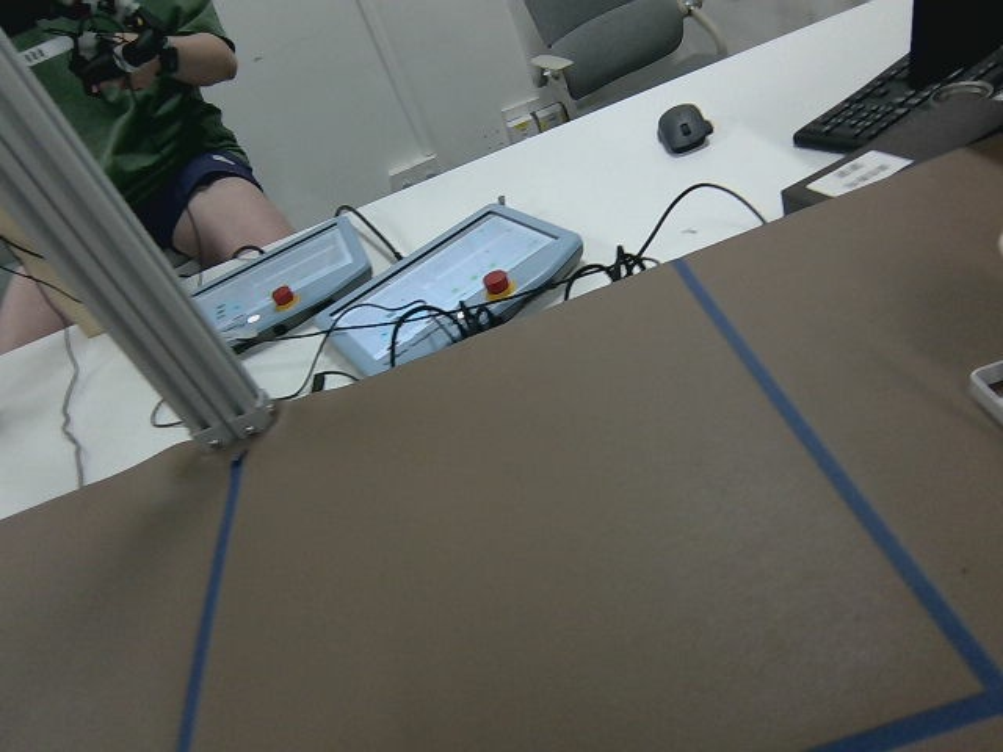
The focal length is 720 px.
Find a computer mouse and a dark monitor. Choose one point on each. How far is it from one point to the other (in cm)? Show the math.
Computer mouse: at (684, 129), depth ~ 99.0 cm
Dark monitor: at (956, 32), depth ~ 60.8 cm
Difference across the image ~ 14.4 cm
Depth difference = 99.0 - 60.8 = 38.2 cm
Straight-line distance = sqrt(difference across the image**2 + depth difference**2) = sqrt(14.4**2 + 38.2**2) = 40.8 cm
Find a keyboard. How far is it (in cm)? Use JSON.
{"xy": [843, 129], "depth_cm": 85.5}
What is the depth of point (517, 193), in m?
1.072
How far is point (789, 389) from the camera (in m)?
0.455
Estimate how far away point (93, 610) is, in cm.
52.3
